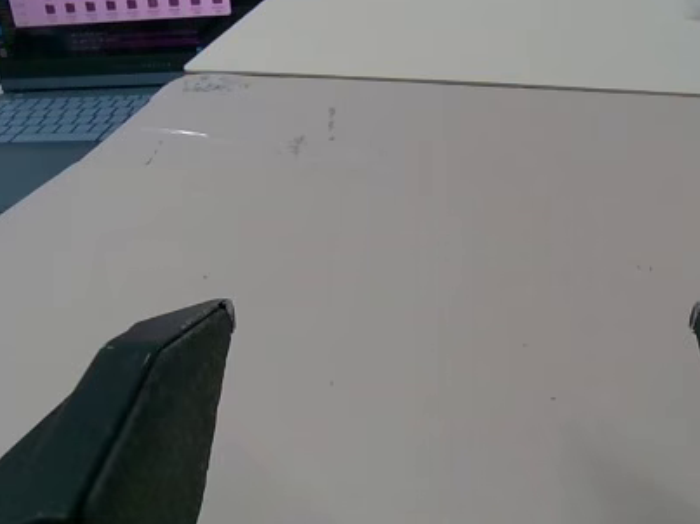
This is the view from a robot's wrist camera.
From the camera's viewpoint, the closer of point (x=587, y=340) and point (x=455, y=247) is point (x=587, y=340).
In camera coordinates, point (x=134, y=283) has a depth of 212 mm.
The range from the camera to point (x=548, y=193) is 230 mm.
